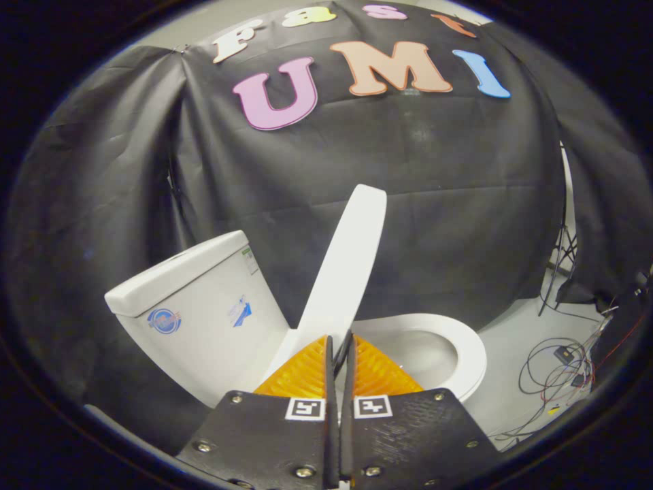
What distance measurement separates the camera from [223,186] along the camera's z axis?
761 millimetres

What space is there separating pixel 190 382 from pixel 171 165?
794 mm

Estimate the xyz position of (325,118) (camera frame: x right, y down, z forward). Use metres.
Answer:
(-0.010, -0.480, 0.629)

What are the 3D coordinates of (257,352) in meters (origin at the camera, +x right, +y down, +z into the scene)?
(-0.155, 0.265, 0.419)

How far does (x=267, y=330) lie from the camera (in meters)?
0.49

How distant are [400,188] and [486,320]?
2.529 ft

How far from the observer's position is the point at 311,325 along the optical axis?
5.33 inches

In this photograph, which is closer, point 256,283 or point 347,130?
point 256,283

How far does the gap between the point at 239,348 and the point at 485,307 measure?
3.005 ft

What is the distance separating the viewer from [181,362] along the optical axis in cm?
23.6

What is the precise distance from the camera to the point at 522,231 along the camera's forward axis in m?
0.58

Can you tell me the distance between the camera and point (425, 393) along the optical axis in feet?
0.20

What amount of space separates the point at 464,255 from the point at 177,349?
0.84 m

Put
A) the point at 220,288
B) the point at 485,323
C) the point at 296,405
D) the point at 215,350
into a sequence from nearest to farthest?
1. the point at 296,405
2. the point at 215,350
3. the point at 220,288
4. the point at 485,323

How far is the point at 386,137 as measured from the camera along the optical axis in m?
0.61

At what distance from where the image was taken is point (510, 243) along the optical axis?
2.016 ft

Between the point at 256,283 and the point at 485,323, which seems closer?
the point at 256,283

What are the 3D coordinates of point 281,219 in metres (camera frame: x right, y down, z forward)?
(-0.160, -0.106, 0.787)

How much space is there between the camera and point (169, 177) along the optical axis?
629mm

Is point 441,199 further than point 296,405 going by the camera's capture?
Yes

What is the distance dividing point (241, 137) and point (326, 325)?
0.84 metres

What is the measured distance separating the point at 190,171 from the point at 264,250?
0.46 meters

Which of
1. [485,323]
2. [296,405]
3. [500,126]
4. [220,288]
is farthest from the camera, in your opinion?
[485,323]
